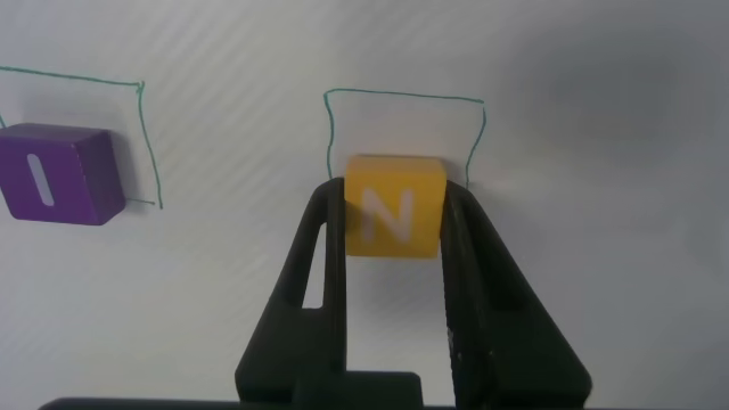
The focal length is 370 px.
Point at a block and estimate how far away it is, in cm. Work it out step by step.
Position in the image: (59, 174)
Edges: (58, 221), (65, 127)
Apparent size = sqrt((65 - 58)**2 + (221 - 127)**2) = 94 px
Actual size ~ 3.1 cm
Distance from the camera = focal length * actual size / apparent size = 370 * 3.1 / 94 = 12.2 cm
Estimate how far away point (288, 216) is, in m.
0.135
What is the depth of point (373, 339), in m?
0.161
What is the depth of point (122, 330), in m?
0.164
